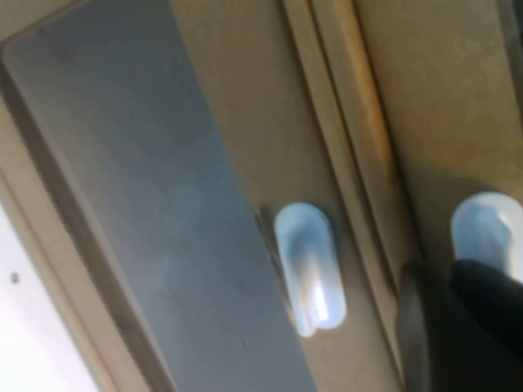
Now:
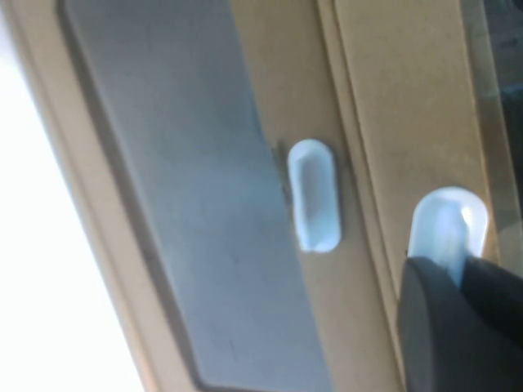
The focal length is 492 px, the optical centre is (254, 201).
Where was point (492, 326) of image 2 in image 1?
on the gripper
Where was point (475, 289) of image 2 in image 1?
on the gripper
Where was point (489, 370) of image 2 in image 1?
on the gripper
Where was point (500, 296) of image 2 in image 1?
on the gripper
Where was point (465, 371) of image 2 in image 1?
on the gripper
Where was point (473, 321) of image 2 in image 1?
on the gripper
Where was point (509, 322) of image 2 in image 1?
on the gripper
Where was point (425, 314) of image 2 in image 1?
on the gripper
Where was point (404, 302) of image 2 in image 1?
on the gripper
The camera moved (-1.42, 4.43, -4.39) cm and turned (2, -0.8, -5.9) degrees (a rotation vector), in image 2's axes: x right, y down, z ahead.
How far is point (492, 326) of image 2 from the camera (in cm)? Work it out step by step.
In image 1: it moves with the camera, so can't triangulate
Estimated depth ≈ 10.1 cm
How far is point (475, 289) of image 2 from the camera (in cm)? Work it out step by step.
In image 1: it moves with the camera, so can't triangulate
Estimated depth ≈ 11.0 cm
